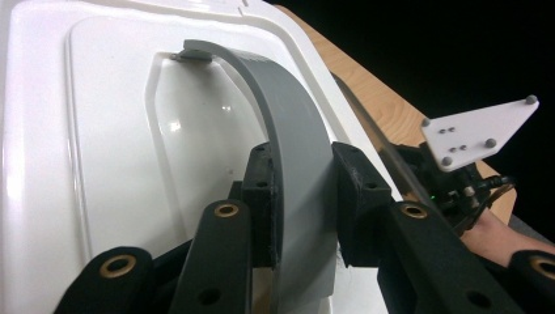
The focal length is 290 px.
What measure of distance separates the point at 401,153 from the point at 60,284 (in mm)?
288

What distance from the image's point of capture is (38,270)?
0.08 meters

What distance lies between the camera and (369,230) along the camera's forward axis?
0.253 ft

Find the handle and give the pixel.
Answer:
[295,157]

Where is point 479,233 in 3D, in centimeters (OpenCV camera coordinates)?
(18.4, 7.0, 25.7)

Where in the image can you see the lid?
(111, 131)

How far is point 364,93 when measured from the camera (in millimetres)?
518

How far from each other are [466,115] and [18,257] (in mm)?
282

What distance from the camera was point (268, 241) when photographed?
0.08m

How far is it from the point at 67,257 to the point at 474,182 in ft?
0.86

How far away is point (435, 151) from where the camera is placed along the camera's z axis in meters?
0.22

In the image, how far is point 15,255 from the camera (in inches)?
3.13

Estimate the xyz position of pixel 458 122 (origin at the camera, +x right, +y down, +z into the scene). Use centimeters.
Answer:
(14.8, -2.9, 23.0)

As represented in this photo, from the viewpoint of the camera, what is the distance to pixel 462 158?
0.21 m

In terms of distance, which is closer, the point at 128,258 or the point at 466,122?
the point at 128,258

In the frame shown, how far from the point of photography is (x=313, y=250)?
84 mm

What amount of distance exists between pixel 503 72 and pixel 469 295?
3.265ft

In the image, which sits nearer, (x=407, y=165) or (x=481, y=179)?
(x=481, y=179)

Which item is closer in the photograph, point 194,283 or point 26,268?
point 194,283
